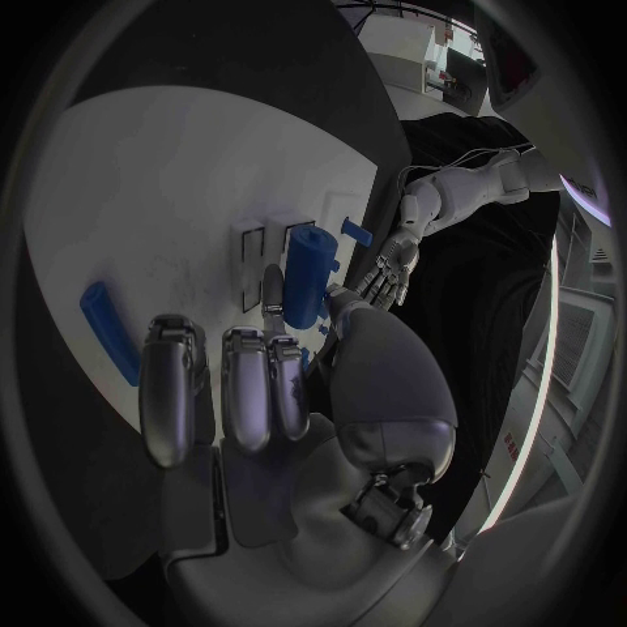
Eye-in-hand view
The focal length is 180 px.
[request] How far into the scene is the spot at (216, 178), counting from the camera, in centimeters? Answer in JSON.
[reply] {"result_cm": 8.0}
[request] Depth of the spot at (183, 307) from the viewer, in centimeters? Answer in JSON.
[reply] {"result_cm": 9.8}
[request] Between the spot at (344, 261) and the spot at (329, 193), which is nearer the lens? Answer in JSON.
[reply] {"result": "spot at (329, 193)"}
[request] How far off is the spot at (205, 183) from whoever took this picture, in centimeters? Answer in JSON.
[reply] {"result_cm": 7.7}
[request] please estimate depth for the spot at (353, 227)
Use centimeters. Answer in JSON.
[reply] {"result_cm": 22.3}
